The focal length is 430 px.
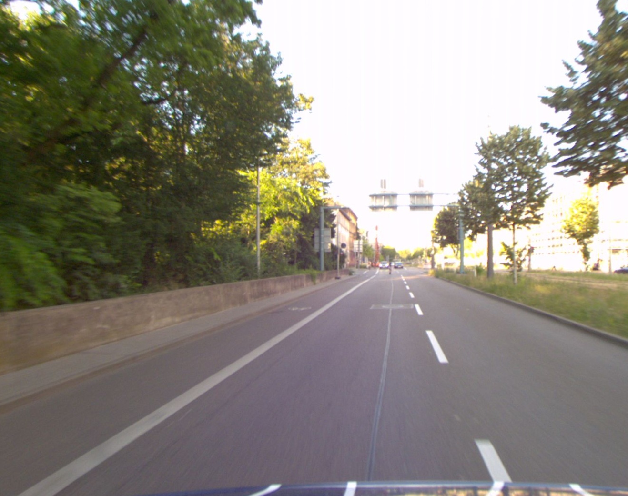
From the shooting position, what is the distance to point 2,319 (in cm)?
685

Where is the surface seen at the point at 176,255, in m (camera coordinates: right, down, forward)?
(-4.09, 0.27, 13.60)

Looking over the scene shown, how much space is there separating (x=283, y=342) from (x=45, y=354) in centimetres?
421

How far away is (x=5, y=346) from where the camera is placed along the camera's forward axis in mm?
6297

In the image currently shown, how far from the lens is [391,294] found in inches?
814

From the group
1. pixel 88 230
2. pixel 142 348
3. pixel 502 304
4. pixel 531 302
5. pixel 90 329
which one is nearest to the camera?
pixel 90 329

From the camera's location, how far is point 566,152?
8937 mm

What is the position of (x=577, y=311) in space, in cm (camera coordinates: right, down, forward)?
(655, 158, 1008)

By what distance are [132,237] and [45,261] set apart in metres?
3.83

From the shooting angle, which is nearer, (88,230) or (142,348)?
(142,348)

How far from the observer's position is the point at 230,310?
46.5 ft

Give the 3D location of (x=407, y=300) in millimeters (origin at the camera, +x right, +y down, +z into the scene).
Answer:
(3925, 2177, 17365)

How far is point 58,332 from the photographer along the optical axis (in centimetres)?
723

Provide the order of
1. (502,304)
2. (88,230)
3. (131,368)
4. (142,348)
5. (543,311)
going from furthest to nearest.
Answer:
(502,304) > (543,311) > (88,230) > (142,348) > (131,368)

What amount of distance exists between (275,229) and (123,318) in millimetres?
18781

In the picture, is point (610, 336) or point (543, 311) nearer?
point (610, 336)

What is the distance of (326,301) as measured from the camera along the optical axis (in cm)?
1821

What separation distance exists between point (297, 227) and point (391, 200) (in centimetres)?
992

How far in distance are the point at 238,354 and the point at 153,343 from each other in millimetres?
2101

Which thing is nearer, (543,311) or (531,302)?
(543,311)

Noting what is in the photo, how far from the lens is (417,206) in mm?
33693

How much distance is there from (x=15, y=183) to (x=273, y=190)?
19.4 m

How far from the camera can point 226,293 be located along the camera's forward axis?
45.5ft
